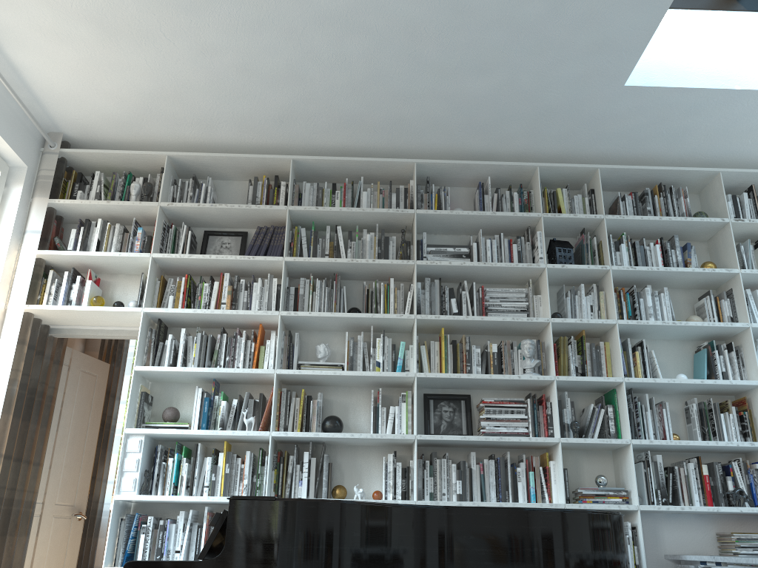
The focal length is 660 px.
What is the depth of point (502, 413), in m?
4.067
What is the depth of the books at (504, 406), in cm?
409.0
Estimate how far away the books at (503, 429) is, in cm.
404.8
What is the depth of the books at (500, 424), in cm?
405.1
